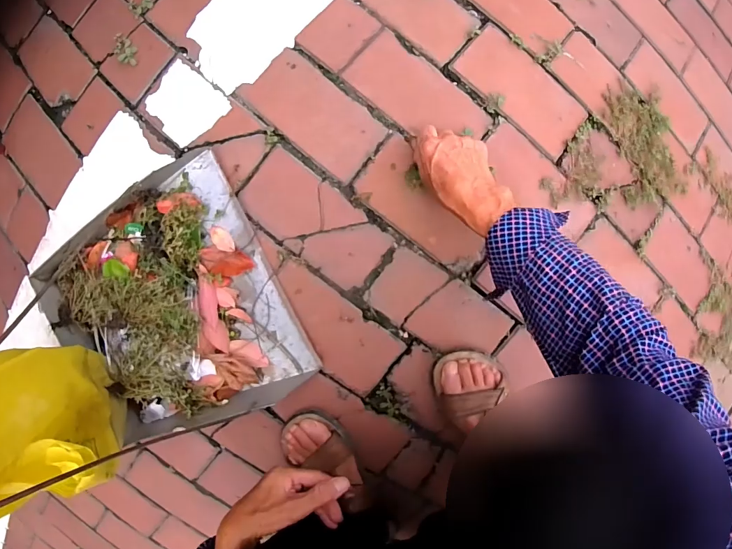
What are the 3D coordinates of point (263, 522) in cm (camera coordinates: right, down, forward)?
(-11.8, 27.5, 40.7)

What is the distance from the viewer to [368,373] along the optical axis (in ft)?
2.030

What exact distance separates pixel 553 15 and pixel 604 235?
0.369 m

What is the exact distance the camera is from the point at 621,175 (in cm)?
58.1

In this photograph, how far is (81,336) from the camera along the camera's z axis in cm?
53.2

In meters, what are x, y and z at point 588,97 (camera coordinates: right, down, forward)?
(0.347, -0.271, 0.563)

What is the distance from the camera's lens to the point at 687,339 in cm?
65.1

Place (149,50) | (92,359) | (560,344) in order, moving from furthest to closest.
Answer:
(149,50) → (92,359) → (560,344)

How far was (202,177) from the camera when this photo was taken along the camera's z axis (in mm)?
550

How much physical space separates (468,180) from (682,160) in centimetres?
45.4

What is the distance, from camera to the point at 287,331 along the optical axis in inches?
23.15

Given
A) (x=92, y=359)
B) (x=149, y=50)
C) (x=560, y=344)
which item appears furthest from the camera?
(x=149, y=50)

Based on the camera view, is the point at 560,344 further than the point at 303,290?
No

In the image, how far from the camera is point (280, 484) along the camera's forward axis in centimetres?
44.5

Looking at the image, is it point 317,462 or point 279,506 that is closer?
point 279,506

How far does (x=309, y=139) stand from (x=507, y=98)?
0.953 ft

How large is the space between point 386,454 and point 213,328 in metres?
0.328

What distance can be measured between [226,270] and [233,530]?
1.102 feet

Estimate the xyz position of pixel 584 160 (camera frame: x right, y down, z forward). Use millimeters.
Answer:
(337, -170, 586)

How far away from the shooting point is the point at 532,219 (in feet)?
1.415

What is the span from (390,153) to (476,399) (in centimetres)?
36.7

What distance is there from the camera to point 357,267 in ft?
1.966
